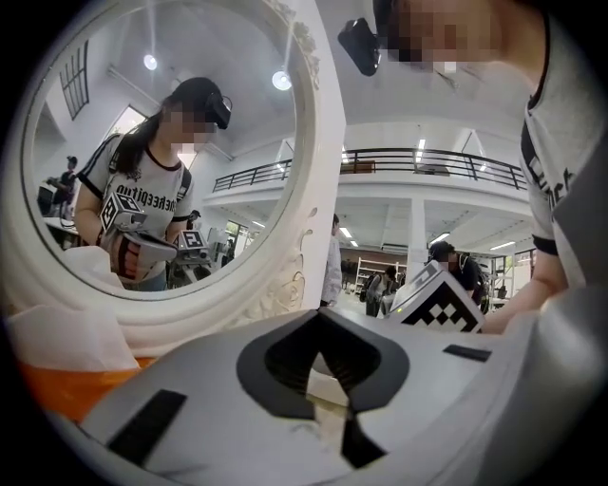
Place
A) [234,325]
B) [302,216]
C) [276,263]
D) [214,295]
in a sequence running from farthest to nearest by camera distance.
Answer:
[302,216]
[276,263]
[234,325]
[214,295]

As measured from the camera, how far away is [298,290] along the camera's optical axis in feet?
1.17

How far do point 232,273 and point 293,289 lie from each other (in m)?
0.15

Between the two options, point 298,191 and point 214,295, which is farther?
point 298,191

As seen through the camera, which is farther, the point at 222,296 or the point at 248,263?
the point at 248,263

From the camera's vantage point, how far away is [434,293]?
0.279 feet

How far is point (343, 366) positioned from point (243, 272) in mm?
177

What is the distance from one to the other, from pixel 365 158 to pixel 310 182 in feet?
11.72

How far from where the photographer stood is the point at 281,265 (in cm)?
28.9

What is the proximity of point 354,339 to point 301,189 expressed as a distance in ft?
1.01

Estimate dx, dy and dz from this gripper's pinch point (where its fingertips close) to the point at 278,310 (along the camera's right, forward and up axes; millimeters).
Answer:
(-76, 165, -95)

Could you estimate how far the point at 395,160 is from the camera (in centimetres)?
290.4

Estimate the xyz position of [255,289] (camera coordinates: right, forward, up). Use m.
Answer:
(-0.091, 0.214, -0.081)

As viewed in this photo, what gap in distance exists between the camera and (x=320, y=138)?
338 millimetres

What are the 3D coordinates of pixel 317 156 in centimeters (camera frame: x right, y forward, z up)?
(1.6, 34.6, 22.0)

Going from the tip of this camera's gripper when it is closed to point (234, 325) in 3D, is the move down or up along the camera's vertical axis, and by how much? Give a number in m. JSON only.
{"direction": "down", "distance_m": 0.080}

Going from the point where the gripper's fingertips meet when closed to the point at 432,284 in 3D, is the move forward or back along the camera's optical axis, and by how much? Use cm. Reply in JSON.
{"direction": "back", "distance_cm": 2.1}

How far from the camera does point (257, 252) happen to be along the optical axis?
235 millimetres

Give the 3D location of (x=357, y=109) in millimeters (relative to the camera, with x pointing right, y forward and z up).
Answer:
(975, 2338, 2771)

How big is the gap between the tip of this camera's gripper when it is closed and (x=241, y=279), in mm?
134

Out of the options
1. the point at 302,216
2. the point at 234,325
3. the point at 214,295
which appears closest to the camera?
the point at 214,295

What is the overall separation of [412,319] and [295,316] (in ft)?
0.29

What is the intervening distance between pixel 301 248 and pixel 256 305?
16.9cm

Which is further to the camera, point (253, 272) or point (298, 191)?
point (298, 191)

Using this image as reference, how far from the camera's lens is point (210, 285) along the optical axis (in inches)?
6.36

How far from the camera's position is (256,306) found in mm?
234

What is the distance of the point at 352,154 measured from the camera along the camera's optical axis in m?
3.21
